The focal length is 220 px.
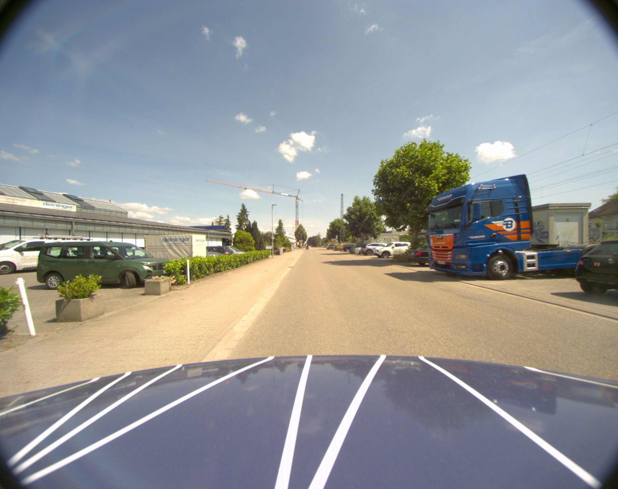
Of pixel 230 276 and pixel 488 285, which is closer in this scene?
pixel 488 285

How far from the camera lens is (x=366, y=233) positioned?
3303 cm

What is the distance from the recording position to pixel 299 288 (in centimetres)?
839

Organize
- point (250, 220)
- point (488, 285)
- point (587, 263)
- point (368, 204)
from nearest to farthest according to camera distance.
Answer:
point (587, 263) < point (488, 285) < point (368, 204) < point (250, 220)

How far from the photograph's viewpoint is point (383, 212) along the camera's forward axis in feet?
51.3

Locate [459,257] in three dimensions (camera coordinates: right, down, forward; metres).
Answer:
(5.59, 0.40, 8.14)

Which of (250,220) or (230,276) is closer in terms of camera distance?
(230,276)

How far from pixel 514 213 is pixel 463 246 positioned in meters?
2.22

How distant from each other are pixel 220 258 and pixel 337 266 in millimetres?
7689

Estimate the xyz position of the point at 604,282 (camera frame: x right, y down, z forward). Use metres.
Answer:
(6.92, 0.84, 5.11)

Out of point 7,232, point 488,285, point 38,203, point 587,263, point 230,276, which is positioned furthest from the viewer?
point 38,203

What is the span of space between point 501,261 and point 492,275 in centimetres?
66

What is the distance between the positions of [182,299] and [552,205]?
16.7 m

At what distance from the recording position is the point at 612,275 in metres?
5.00

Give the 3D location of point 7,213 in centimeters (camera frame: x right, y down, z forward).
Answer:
(-1857, -206, 1332)

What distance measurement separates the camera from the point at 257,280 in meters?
10.2

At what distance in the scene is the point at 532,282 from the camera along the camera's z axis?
8.11 meters

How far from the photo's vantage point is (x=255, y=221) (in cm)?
3470

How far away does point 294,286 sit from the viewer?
866 cm

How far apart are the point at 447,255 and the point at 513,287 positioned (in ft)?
7.20

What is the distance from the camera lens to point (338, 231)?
62752 mm

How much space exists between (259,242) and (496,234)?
3081cm

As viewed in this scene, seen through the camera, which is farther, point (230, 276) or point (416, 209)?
point (416, 209)
